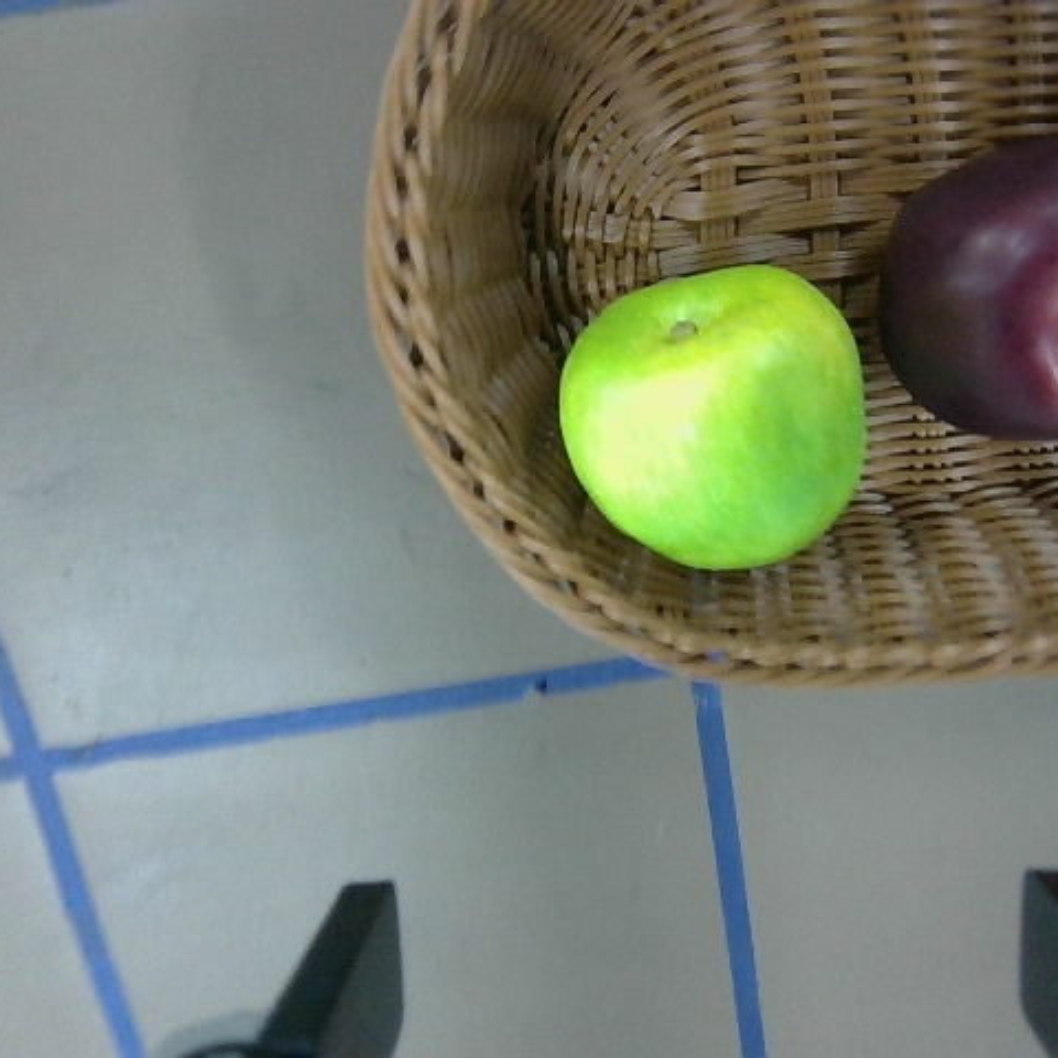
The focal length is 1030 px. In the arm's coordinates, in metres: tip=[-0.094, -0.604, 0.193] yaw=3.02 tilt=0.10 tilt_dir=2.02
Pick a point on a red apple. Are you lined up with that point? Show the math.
Red apple: at (1048, 276)
Where the gripper would land: (646, 648)
Offset right in the picture ≈ 0.096 m
Offset up in the picture ≈ 0.097 m
Picture right, in the arm's axes = (cos(yaw), sin(yaw)) = (cos(3.02), sin(3.02)) = (-0.993, 0.121)
Picture up, in the arm's axes = (-sin(yaw), cos(yaw)) = (-0.121, -0.993)
Move = offset right * picture right + offset up * picture up = 0.096 * (-0.993, 0.121) + 0.097 * (-0.121, -0.993) = (-0.107, -0.085) m
Goal = tip + move = (-0.094, -0.604) + (-0.107, -0.085) = (-0.201, -0.689) m
Length of the move = sqrt((-0.107)^2 + (-0.085)^2) = 0.137 m
Lined up (within 0.02 m)? 0.137 >= 0.02, so no
